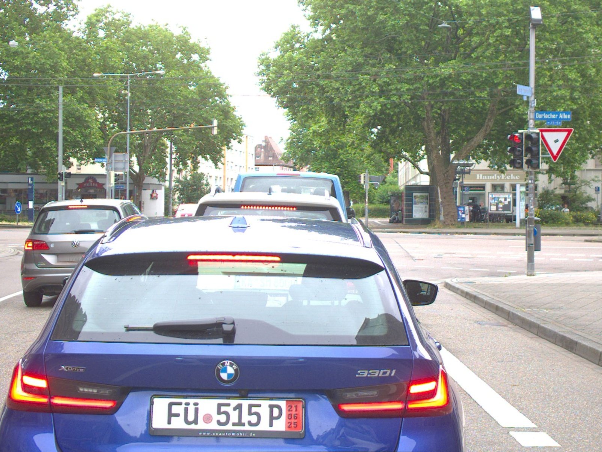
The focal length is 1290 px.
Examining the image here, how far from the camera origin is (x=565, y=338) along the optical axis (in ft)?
48.0

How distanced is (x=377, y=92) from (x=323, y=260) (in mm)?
64423

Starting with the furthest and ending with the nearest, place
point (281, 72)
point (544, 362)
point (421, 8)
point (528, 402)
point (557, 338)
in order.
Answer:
point (281, 72)
point (421, 8)
point (557, 338)
point (544, 362)
point (528, 402)

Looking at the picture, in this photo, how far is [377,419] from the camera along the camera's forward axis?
4.36 meters

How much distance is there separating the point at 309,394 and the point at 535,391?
22.2ft

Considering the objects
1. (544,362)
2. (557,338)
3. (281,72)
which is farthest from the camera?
(281,72)

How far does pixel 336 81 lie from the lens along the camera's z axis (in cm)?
7042

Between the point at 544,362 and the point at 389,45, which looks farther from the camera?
the point at 389,45

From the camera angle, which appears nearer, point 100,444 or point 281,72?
point 100,444

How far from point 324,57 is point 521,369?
199ft

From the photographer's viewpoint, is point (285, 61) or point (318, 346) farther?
point (285, 61)

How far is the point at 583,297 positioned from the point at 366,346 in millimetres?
15765

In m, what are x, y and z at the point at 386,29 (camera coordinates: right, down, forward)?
(4.64, -10.61, 69.94)

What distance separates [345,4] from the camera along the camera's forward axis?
69712mm

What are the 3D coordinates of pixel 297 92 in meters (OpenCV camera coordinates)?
(-0.17, -7.41, 72.23)

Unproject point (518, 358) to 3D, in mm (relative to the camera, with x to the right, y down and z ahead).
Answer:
(2222, 1342, 13143)

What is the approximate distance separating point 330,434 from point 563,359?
9147mm

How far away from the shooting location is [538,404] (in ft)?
32.8

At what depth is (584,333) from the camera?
14601 mm

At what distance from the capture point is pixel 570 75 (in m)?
66.9

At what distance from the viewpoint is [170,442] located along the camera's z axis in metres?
4.33

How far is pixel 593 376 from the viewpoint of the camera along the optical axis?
1188cm

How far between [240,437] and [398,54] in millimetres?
65836
